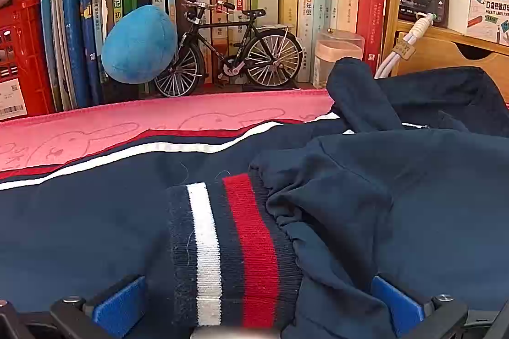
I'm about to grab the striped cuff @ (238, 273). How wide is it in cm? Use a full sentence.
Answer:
The span of the striped cuff @ (238, 273) from edge to edge is 4.5 centimetres.
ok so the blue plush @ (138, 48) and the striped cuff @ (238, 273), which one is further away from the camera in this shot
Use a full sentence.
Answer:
In terms of distance to the camera, between the blue plush @ (138, 48) and the striped cuff @ (238, 273) the larger belongs to the blue plush.
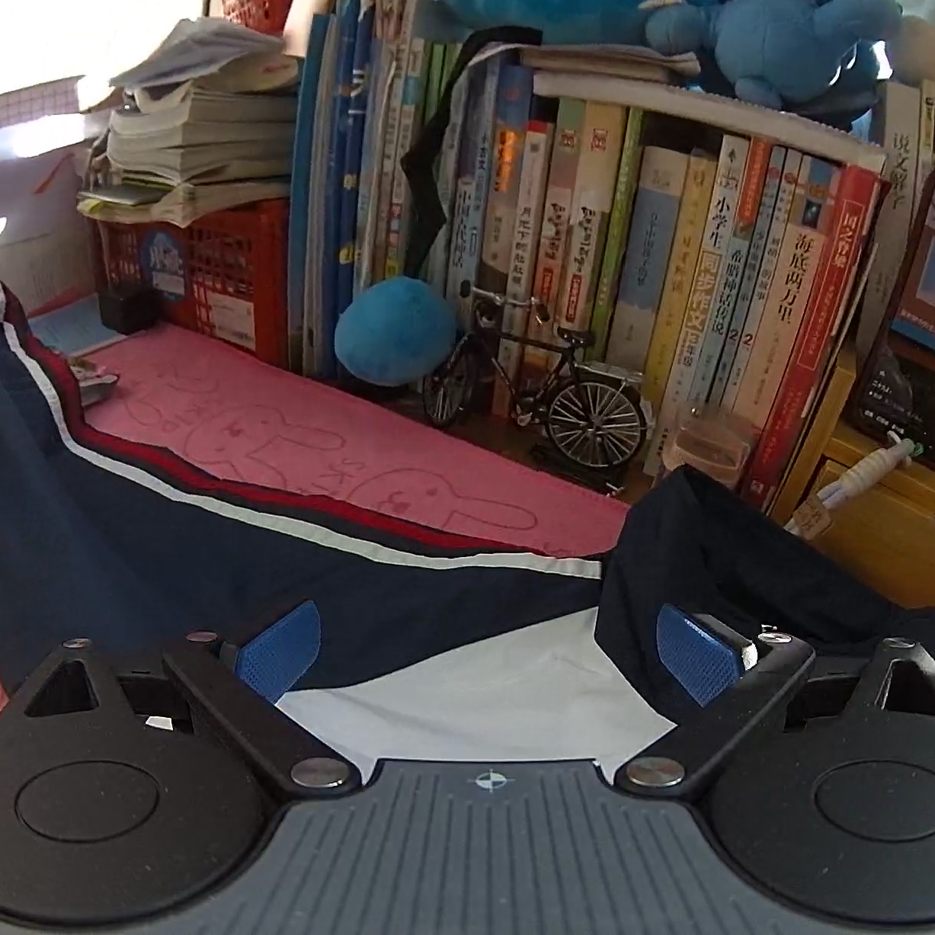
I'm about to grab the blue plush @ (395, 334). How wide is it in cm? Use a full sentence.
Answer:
The span of the blue plush @ (395, 334) from edge to edge is 7.4 centimetres.
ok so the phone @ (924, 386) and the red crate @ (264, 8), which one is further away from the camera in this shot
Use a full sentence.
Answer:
In terms of distance to the camera, between the phone @ (924, 386) and the red crate @ (264, 8) the larger belongs to the red crate.
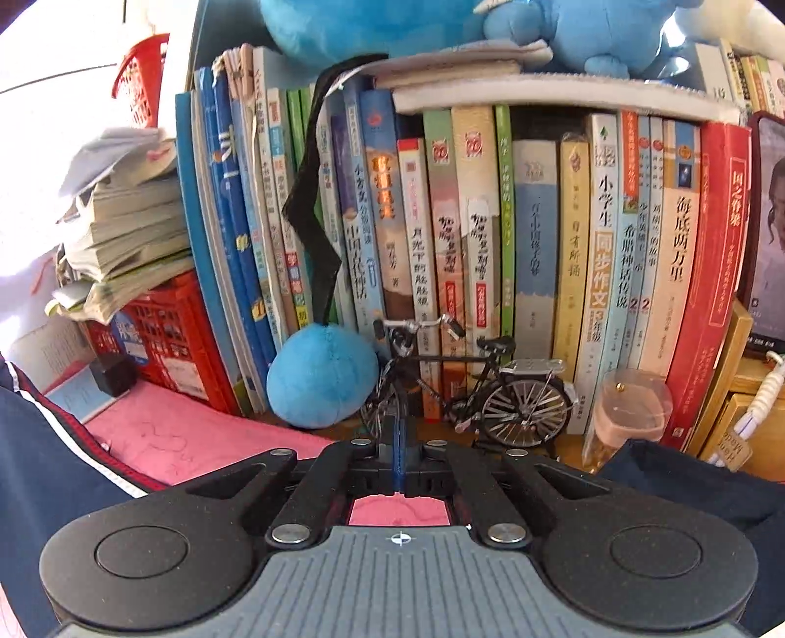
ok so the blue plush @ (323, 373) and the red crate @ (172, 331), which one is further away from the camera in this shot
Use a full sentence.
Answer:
In terms of distance to the camera, between the blue plush @ (323, 373) and the red crate @ (172, 331) the larger belongs to the red crate.
